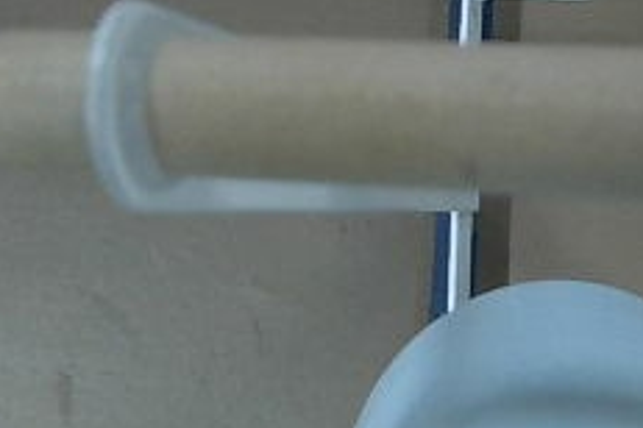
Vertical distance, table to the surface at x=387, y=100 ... 17.4 cm
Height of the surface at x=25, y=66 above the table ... 17.5 cm
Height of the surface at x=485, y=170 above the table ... 17.3 cm
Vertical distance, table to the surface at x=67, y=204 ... 0.0 cm
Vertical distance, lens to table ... 28.4 cm
